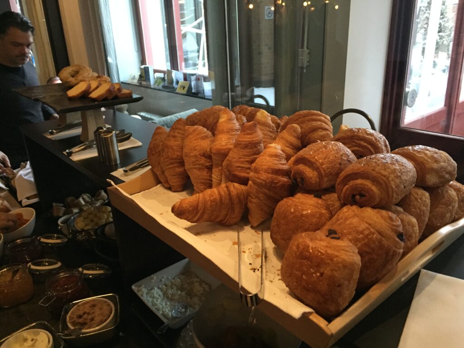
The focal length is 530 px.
[request] Could you tell me the width of the golden croissant at (268, 184)?
a) 3.6 centimeters
b) 6.4 centimeters
[reply] b)
[request] Along the viewing direction, how far away is the cottage cheese in dish at (175, 292)?
a) 161.9 centimeters
b) 115.2 centimeters
[reply] b)
[request] From where the camera stands, is the metal serving tongs at (244, 288) or the wooden tray at (68, 103) closer?
a) the metal serving tongs
b) the wooden tray
[reply] a)
[request] Can you tell how far the golden croissant at (268, 184) is from the camera?
a) 31.9 centimeters
b) 79.8 centimeters
c) 50.5 centimeters
d) 126.2 centimeters
[reply] b)
